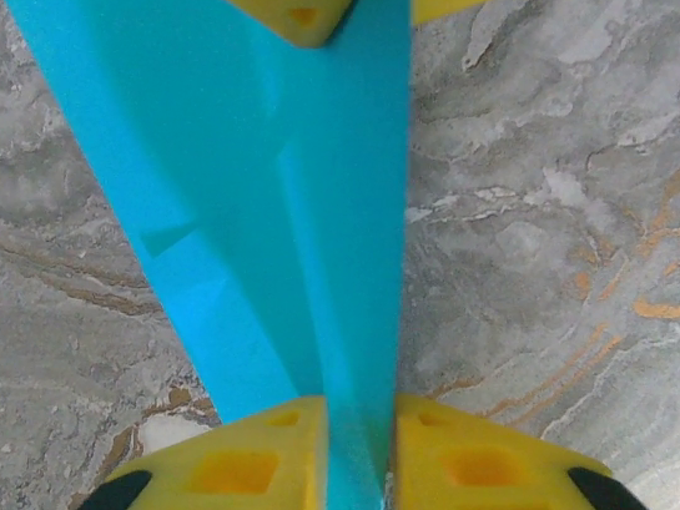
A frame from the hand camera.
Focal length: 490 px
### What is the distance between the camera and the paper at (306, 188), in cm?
10.3 cm

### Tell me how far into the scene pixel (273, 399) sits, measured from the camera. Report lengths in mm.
108 mm

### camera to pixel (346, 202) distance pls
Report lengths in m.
0.098 m

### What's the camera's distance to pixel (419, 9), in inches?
2.8 in

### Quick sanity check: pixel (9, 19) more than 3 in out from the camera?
yes

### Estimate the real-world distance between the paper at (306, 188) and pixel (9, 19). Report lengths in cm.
10.4 cm

